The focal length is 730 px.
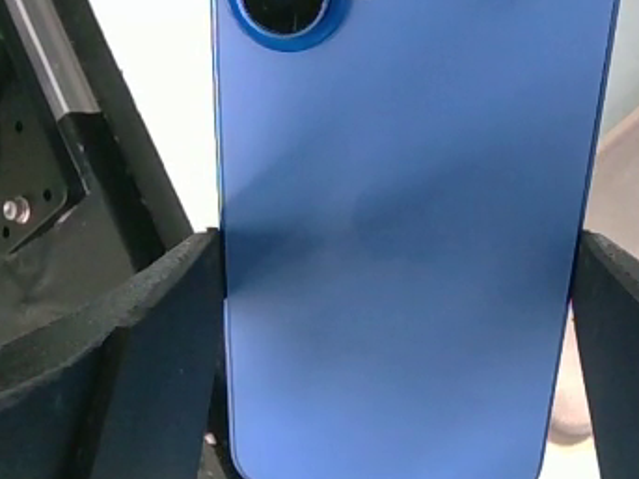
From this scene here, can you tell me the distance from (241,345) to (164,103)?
0.212 metres

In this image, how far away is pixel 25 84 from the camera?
14.97 inches

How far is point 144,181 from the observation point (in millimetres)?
366

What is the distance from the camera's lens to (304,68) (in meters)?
0.130

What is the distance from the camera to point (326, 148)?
136 mm

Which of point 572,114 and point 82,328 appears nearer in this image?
point 82,328

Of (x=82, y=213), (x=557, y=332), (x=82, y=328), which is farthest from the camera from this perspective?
(x=82, y=213)

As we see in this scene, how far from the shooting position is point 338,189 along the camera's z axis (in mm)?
139

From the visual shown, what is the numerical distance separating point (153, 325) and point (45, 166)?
0.297m

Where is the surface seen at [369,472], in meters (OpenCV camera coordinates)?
(0.012, 0.052, 0.170)

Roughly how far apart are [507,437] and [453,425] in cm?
1.2

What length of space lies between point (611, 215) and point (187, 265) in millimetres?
162

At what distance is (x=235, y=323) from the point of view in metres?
0.156

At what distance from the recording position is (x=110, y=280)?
14.63 inches

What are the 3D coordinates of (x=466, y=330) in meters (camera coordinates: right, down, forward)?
(0.030, 0.019, 0.150)

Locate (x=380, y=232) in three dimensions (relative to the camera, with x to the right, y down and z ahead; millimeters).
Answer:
(12, -2, 142)

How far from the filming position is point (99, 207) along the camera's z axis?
37.0 cm

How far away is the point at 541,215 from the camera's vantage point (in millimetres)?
137

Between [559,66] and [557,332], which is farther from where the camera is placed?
[557,332]

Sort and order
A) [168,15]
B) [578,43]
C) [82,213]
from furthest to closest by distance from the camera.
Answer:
1. [82,213]
2. [168,15]
3. [578,43]

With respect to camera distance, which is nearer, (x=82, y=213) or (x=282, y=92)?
(x=282, y=92)

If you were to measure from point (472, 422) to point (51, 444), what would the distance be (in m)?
0.103

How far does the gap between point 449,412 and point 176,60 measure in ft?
0.763
